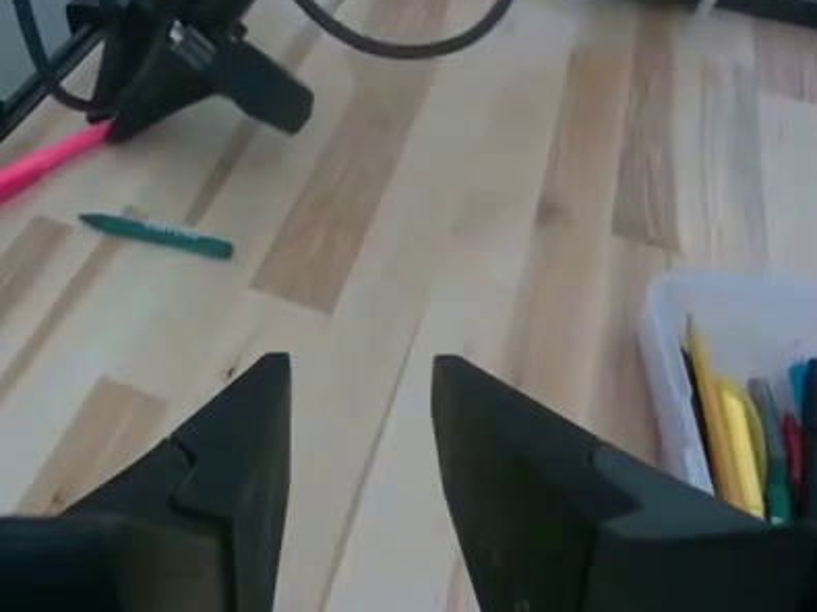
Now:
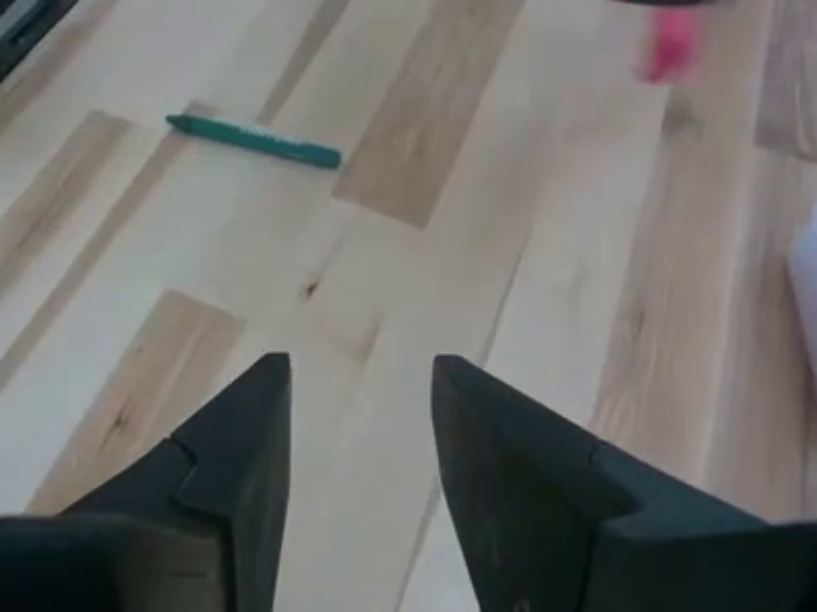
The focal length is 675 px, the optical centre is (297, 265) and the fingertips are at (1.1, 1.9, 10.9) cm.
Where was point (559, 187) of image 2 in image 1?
[448, 275]
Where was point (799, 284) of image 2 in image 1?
[644, 352]
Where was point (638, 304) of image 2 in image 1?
[515, 375]
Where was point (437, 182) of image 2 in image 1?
[343, 274]
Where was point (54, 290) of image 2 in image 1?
out of view
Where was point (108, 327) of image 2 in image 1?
[47, 413]
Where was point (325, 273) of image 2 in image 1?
[243, 358]
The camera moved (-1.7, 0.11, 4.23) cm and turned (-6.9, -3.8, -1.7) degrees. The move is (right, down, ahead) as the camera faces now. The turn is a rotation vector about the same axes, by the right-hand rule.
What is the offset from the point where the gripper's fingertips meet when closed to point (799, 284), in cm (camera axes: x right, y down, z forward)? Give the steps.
Same point in image 1: (644, 352)
Lens distortion: small
With the camera's turn undone = (644, 352) rotated by (6.9, 3.8, 1.7) degrees = (697, 283)
Disparity in x = 697 − 799 = -102 px
Pixels from centre = 697 − 297 = 400 px
Depth = (focal length × move right − pixels from centre × move ahead) / disparity = (675 × (-1.7) − 400 × 4.23) / (-102) = (-1147.5 − 1692) / (-102) = -2839.5 / (-102) = 27.8 cm
Right of the camera ≈ 20.9 cm
Down from the camera ≈ 0.8 cm
From the fingertips = (right, down, depth) − fingertips = (20.9, 0.8, 27.8) − (1.1, 1.9, 10.9) = (19.8, -1.1, 16.9) cm
Would the fingertips close on that exact spot? no
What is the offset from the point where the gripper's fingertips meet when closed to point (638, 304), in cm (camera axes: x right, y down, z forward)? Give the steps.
Same point in image 1: (515, 375)
Lens distortion: small
With the camera's turn undone = (515, 375) rotated by (6.9, 3.8, 1.7) degrees = (560, 301)
Disparity in x = 560 − 638 = -78 px
Pixels from centre = 560 − 297 = 263 px
Depth = (focal length × move right − pixels from centre × move ahead) / disparity = (675 × (-1.7) − 263 × 4.23) / (-78) = (-1147.5 − 1112.49) / (-78) = -2259.99 / (-78) = 29.0 cm
Right of the camera = (x − centre x) × depth / focal length = (638 − 297) × 29.0 / 675 = 14.7 cm
Down from the camera = (y − centre y) × depth / focal length = (304 − 265) × 29.0 / 675 = 1.7 cm
From the fingertips = (right, down, depth) − fingertips = (14.7, 1.7, 29.0) − (1.1, 1.9, 10.9) = (13.6, -0.2, 18.1) cm
Would the fingertips close on that exact spot? no
